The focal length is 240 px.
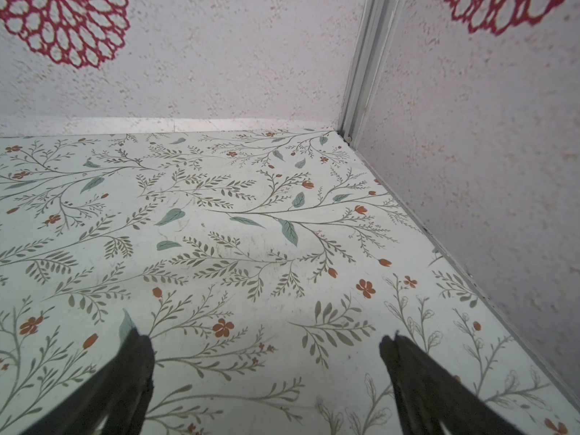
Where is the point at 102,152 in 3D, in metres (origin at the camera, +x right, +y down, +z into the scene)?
(-0.269, -0.088, 0.328)

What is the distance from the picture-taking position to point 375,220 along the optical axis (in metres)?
0.29

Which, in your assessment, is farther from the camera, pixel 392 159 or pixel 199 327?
pixel 392 159

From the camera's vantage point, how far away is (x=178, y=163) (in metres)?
0.33

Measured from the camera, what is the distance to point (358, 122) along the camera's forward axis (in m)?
0.48

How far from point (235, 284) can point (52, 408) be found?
129 mm

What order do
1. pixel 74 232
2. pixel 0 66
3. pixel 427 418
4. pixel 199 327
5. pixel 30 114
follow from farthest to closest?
pixel 30 114, pixel 0 66, pixel 74 232, pixel 199 327, pixel 427 418

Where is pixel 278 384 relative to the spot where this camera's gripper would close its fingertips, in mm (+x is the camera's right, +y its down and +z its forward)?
(-1, 56, 69)

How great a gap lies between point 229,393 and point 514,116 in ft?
1.13

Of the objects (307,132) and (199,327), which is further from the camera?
(307,132)

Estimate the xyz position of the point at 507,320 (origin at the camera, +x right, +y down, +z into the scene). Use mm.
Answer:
(229, 101, 276)

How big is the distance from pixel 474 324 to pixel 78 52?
0.57m

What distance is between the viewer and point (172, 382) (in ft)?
0.51

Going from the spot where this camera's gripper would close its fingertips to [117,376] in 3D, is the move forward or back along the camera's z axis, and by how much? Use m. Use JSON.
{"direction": "back", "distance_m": 0.023}

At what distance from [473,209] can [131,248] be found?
1.239 ft

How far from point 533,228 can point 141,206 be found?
402mm

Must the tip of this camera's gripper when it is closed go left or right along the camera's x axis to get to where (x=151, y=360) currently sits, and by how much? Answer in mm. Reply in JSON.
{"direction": "left", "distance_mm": 47}

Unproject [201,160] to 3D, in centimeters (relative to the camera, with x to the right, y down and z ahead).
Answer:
(-12.9, -7.8, 34.3)

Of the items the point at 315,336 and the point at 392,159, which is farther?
the point at 392,159

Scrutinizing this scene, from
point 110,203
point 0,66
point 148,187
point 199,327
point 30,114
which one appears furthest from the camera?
point 30,114

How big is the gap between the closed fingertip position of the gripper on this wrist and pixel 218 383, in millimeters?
93

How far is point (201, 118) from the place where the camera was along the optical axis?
1.435ft

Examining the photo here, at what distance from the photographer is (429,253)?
265 millimetres

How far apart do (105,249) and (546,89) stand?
1.394 ft

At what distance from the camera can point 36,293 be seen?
182 mm

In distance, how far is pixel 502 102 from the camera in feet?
0.86

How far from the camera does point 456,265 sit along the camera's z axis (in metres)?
0.33
